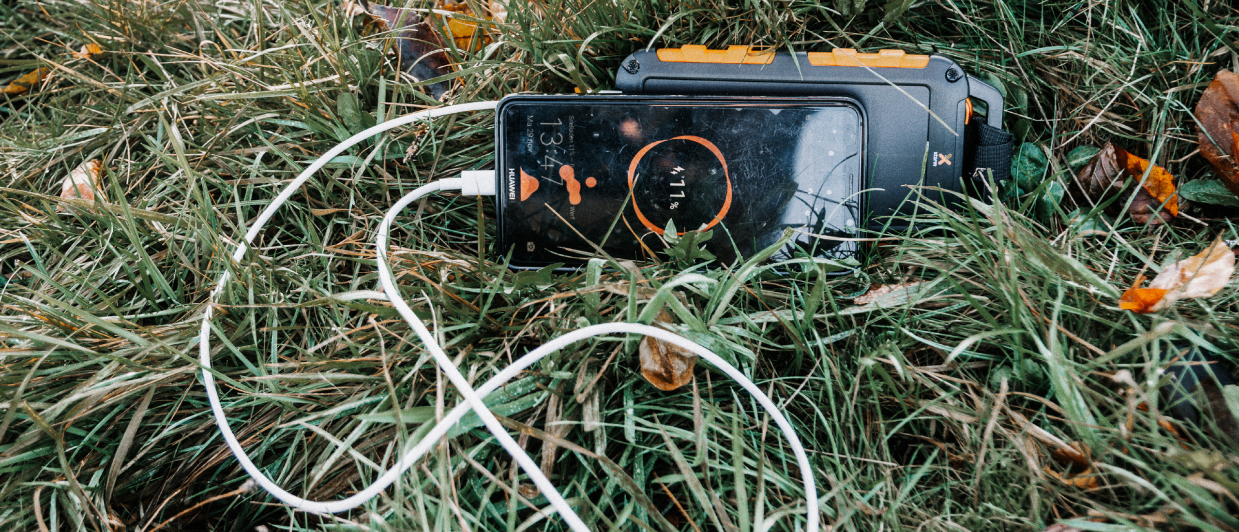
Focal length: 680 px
### which is deeper the dead leaf seen at column 1120, row 180 or the yellow leaf seen at column 666, row 362
The dead leaf

### Could you estimate how far the smartphone is from the camera?
Roughly 302 mm

### How long would a straight line from the dead leaf seen at column 1120, row 180 to the smartphone seen at column 677, row 174 be?
Roughly 193 mm

### depth from camera for the spot at column 684, row 81
Roughly 309 mm

